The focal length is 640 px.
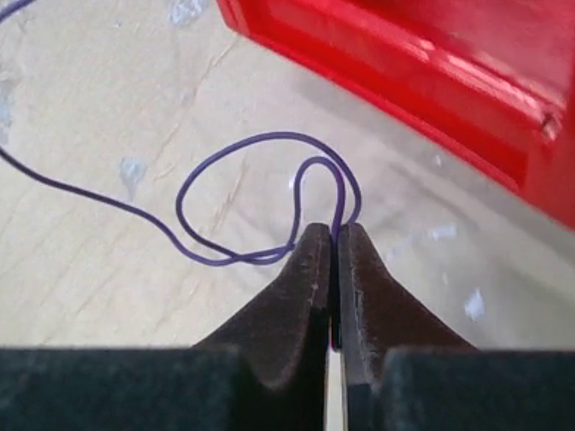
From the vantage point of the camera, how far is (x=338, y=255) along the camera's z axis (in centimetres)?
12.2

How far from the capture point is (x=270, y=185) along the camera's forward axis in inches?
8.63

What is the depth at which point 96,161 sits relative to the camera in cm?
28.0

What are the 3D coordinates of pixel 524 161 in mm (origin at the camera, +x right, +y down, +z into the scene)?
(49, -11, 127)

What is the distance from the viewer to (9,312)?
319 millimetres

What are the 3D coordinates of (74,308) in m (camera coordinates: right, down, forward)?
(-0.091, 0.040, 0.287)

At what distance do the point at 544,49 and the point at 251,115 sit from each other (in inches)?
4.08

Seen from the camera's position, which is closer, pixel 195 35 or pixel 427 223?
pixel 427 223

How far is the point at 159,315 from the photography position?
25.3 centimetres

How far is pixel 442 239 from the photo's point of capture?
17.9 cm

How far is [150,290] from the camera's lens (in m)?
0.26

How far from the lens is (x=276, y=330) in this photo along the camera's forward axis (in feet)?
0.28

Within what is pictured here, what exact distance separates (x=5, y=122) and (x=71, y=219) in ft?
0.25

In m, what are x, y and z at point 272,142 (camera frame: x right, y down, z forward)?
(-0.005, -0.025, 0.219)

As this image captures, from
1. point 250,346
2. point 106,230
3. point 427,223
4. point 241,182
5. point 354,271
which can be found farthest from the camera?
point 106,230

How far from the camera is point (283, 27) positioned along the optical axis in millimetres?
171

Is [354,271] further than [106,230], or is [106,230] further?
[106,230]

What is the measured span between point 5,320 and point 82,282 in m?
0.07

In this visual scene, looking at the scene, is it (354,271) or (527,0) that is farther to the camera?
(527,0)

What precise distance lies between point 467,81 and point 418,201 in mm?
61

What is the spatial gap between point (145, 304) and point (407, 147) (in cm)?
12.7

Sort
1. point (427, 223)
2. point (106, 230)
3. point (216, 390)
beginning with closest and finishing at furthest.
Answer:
1. point (216, 390)
2. point (427, 223)
3. point (106, 230)

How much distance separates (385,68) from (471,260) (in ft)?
0.20
